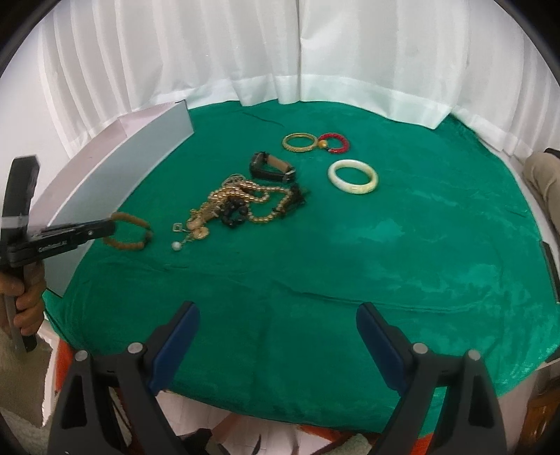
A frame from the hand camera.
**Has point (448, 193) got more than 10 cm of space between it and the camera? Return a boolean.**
True

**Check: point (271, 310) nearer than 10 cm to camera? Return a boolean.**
False

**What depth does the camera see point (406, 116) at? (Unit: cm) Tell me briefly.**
Estimated at 44.0 cm.

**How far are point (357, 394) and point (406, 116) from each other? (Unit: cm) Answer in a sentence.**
It comes to 63.6 cm.

